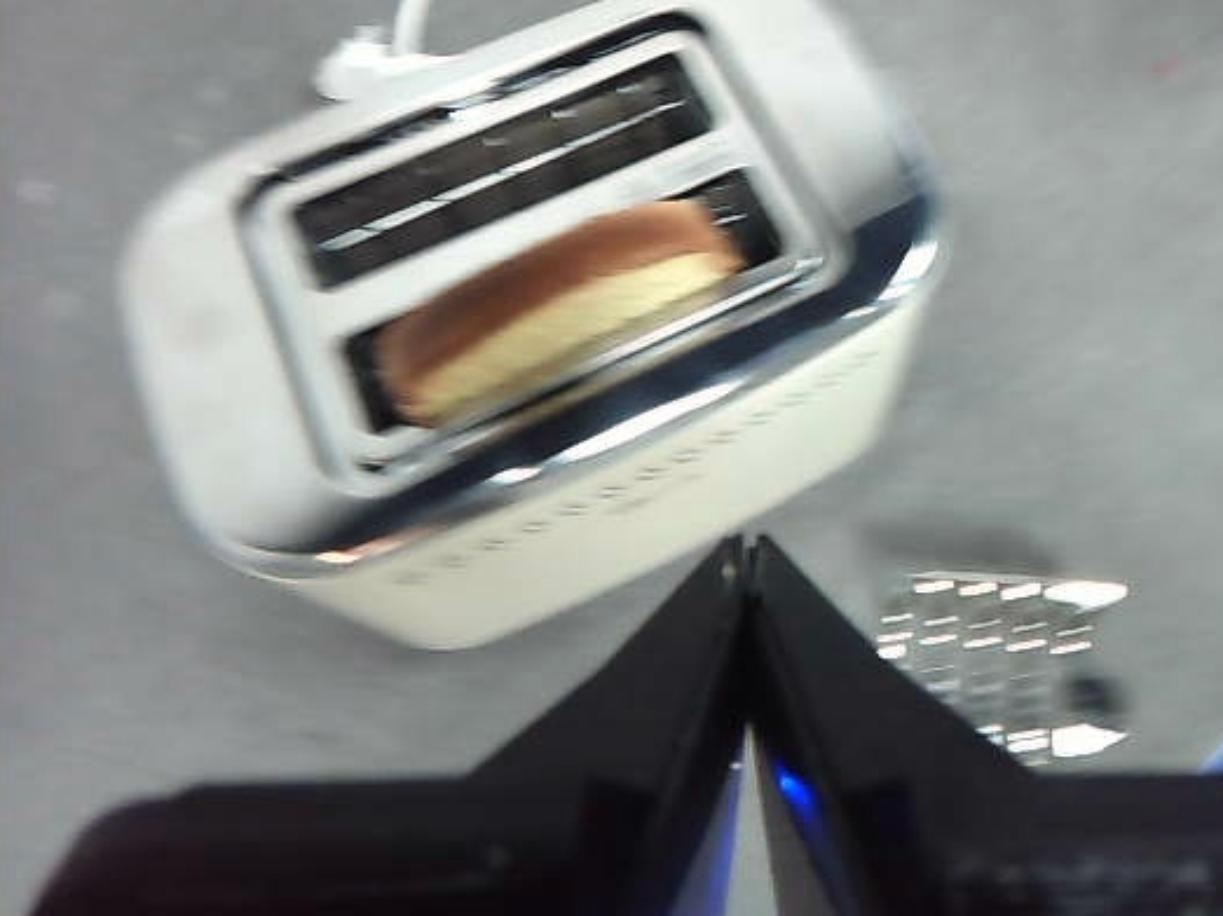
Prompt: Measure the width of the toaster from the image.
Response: 25.1cm

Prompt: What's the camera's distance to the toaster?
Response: 35.6cm

